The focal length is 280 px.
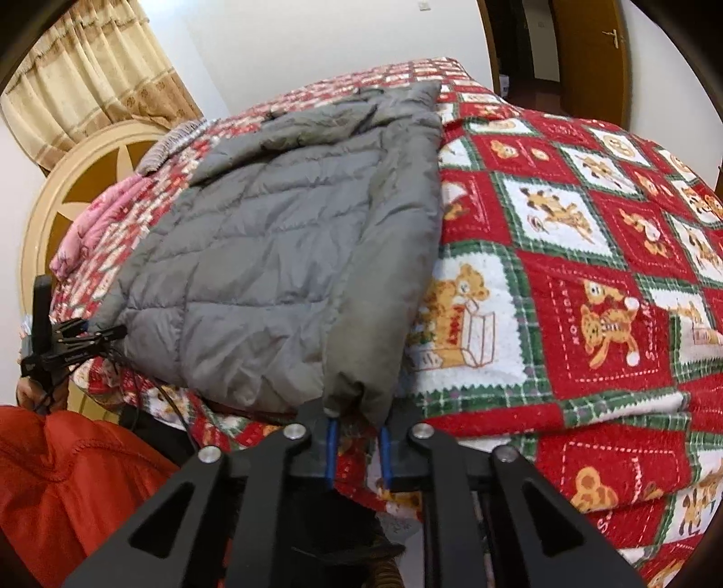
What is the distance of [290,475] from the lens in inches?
2.44

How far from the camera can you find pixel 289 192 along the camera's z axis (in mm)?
262

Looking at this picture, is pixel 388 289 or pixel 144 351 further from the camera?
pixel 144 351

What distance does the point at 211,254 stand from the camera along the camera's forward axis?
0.25m

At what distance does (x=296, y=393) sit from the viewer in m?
0.15

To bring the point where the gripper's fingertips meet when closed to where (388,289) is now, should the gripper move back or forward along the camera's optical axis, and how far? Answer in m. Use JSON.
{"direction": "back", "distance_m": 0.025}

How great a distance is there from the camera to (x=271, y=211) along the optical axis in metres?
0.25

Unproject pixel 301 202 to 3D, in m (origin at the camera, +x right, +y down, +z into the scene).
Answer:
(-0.050, -0.101, 0.246)

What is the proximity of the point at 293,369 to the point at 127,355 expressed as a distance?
0.25 meters

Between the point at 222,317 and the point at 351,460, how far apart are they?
0.470 feet

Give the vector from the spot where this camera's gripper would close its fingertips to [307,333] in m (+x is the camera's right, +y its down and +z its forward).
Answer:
(-0.029, -0.022, 0.038)

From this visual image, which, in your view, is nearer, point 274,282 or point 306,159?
point 274,282

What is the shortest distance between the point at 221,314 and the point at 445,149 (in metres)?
0.27

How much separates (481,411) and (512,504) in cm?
6.7

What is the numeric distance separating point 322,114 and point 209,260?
270 millimetres

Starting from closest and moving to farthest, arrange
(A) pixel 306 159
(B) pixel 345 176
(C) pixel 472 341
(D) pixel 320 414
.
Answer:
(D) pixel 320 414 < (C) pixel 472 341 < (B) pixel 345 176 < (A) pixel 306 159

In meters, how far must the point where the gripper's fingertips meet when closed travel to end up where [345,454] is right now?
0.04

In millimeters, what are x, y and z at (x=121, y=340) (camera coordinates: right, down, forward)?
(-292, 38, 256)

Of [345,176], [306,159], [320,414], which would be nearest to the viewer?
[320,414]

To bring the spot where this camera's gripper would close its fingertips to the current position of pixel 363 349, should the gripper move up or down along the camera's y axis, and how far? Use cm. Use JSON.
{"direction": "up", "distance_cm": 2.4}

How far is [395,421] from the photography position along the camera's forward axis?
81 millimetres

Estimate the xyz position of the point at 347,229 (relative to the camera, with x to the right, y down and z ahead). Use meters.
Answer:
(-0.005, -0.063, 0.212)

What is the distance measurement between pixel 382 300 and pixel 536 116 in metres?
0.41

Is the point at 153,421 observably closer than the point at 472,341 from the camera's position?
No

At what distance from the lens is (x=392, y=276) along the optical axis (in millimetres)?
109

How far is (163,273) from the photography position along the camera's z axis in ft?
0.91

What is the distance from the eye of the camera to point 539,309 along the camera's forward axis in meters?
0.13
